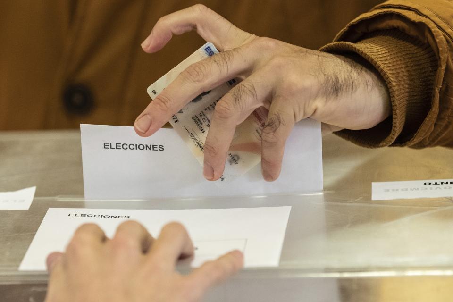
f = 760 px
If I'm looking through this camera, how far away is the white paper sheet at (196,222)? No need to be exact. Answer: 19 inches.
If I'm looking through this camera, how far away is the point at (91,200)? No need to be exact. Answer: 21 inches.
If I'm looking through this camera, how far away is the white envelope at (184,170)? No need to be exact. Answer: 21 inches.
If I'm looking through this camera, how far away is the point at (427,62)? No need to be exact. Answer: 22 inches.
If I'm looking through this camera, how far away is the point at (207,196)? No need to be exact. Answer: 21 inches.
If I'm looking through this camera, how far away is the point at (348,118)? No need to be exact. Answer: 21 inches.
